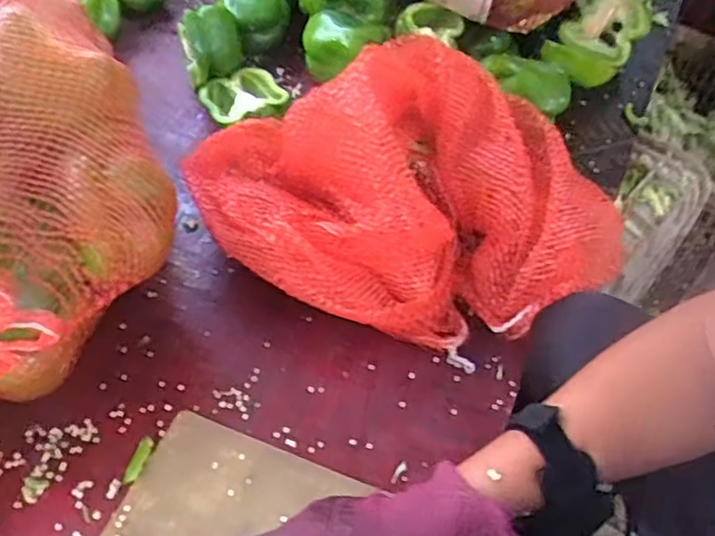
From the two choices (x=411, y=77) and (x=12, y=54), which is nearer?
(x=12, y=54)

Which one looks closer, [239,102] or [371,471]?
[371,471]

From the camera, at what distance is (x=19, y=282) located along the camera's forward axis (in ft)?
1.321

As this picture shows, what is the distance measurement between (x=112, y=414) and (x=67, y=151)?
0.690 feet

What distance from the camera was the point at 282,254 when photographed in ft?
1.716

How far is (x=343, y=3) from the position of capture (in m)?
0.770

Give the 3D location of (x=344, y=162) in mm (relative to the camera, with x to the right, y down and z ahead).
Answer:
(-11, -90, 555)

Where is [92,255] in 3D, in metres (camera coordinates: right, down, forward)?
(-0.179, -0.008, 0.440)

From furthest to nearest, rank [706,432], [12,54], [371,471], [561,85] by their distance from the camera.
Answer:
[561,85] → [371,471] → [12,54] → [706,432]

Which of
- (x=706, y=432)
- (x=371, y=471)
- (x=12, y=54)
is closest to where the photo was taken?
(x=706, y=432)

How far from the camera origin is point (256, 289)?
1.970ft

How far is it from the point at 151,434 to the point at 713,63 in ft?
3.329

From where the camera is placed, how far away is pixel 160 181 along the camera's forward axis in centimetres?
48.1

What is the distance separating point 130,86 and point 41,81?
0.229 ft

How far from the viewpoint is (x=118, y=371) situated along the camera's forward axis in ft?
1.778

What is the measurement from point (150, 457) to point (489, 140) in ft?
1.276

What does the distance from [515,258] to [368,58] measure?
0.205 metres

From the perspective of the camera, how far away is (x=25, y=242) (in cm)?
40.6

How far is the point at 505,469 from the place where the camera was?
1.252 ft

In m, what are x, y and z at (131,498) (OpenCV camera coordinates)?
(-0.166, 0.169, 0.478)

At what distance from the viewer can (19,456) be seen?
49.4 centimetres

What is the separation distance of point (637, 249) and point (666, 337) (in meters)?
0.312
